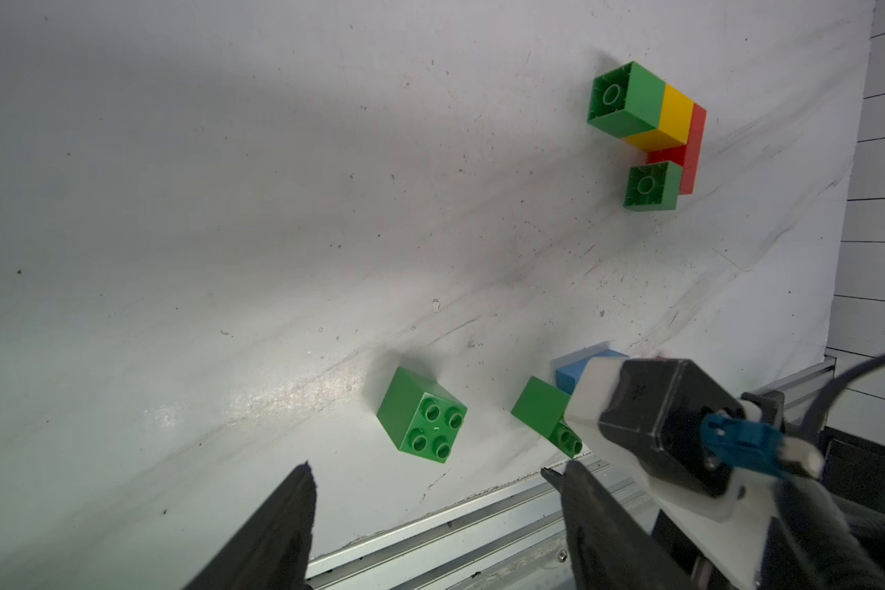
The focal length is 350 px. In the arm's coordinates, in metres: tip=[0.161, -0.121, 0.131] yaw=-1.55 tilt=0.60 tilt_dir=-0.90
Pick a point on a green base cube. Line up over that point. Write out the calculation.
Green base cube: at (422, 414)
Going straight down, the gripper lands at: (323, 351)
Gap right in the image ≈ 0.041 m
Gap up in the image ≈ -0.028 m
Image right, in the arm's axes = (cos(yaw), sin(yaw)) = (cos(-1.55), sin(-1.55)) = (0.021, -1.000)
Image up, in the arm's axes = (-sin(yaw), cos(yaw)) = (1.000, 0.021)
Move = gap right × image right + gap up × image up = 0.041 × (0.021, -1.000) + (-0.028) × (1.000, 0.021) = (-0.027, -0.042) m
Goal = tip + move = (0.161, -0.121) + (-0.027, -0.042) = (0.134, -0.163) m
Distance to move = √((-0.027)² + (-0.042)²) = 0.050 m
Lined up already (within 0.02 m)? 0.050 ≥ 0.02, so no
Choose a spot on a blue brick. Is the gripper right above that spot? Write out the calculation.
Blue brick: at (568, 369)
Going straight down, the gripper lands at: (323, 351)
Gap right in the image ≈ 0.190 m
Gap up in the image ≈ -0.041 m
Image right, in the arm's axes = (cos(yaw), sin(yaw)) = (cos(-1.55), sin(-1.55)) = (0.021, -1.000)
Image up, in the arm's axes = (-sin(yaw), cos(yaw)) = (1.000, 0.021)
Move = gap right × image right + gap up × image up = 0.190 × (0.021, -1.000) + (-0.041) × (1.000, 0.021) = (-0.037, -0.191) m
Goal = tip + move = (0.161, -0.121) + (-0.037, -0.191) = (0.124, -0.312) m
Distance to move = √((-0.037)² + (-0.191)²) = 0.195 m
Lined up (within 0.02 m)? 0.195 ≥ 0.02, so no
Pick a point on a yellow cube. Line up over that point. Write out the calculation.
Yellow cube: at (669, 136)
Going straight down, the gripper lands at: (323, 351)
Gap right in the image ≈ 0.254 m
Gap up in the image ≈ 0.129 m
Image right, in the arm's axes = (cos(yaw), sin(yaw)) = (cos(-1.55), sin(-1.55)) = (0.021, -1.000)
Image up, in the arm's axes = (-sin(yaw), cos(yaw)) = (1.000, 0.021)
Move = gap right × image right + gap up × image up = 0.254 × (0.021, -1.000) + 0.129 × (1.000, 0.021) = (0.134, -0.251) m
Goal = tip + move = (0.161, -0.121) + (0.134, -0.251) = (0.295, -0.372) m
Distance to move = √(0.134² + (-0.251)²) = 0.285 m
Lined up already (within 0.02 m)? 0.285 ≥ 0.02, so no
